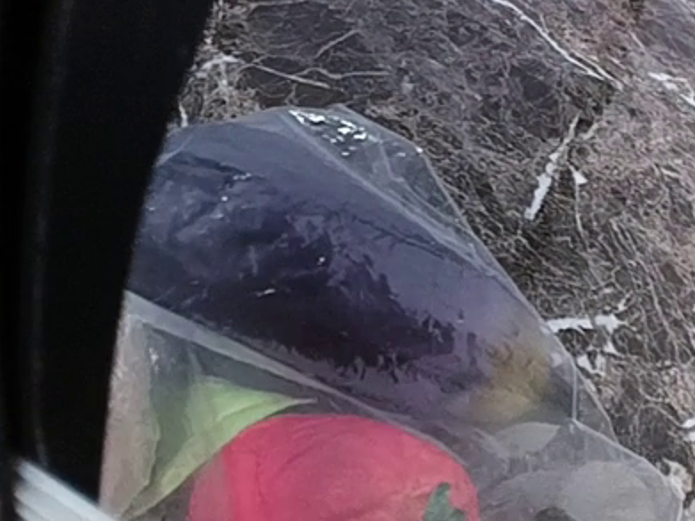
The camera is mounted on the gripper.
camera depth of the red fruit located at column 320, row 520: 0.124 m
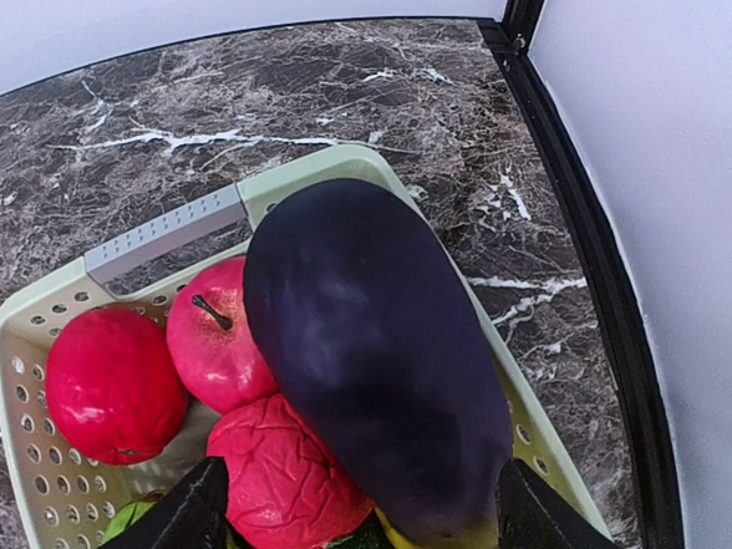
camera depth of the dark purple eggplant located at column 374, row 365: 0.107 m
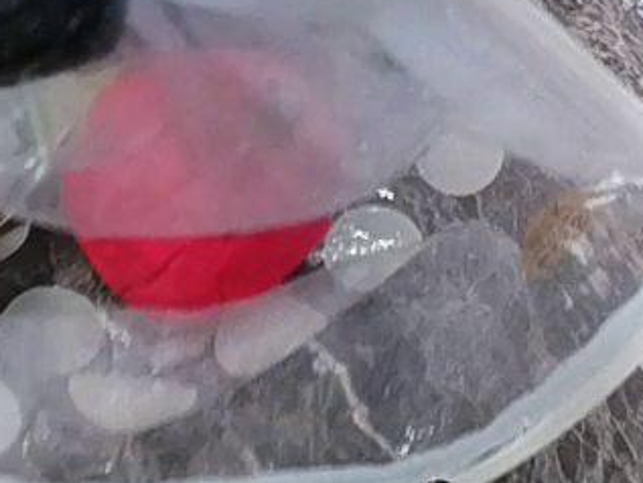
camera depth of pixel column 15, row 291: 0.171 m
